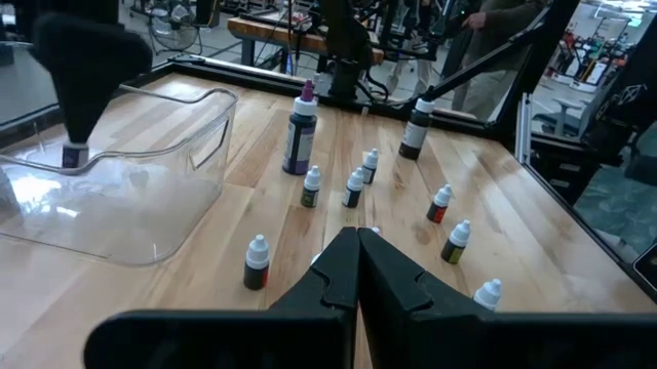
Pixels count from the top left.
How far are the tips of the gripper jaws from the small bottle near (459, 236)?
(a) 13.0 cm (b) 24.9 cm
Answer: (b)
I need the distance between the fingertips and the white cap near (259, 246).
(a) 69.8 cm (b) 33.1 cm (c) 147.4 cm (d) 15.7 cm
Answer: (d)
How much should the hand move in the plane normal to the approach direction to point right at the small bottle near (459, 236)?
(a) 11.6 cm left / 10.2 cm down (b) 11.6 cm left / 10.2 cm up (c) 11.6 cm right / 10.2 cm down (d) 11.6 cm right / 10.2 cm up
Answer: (c)
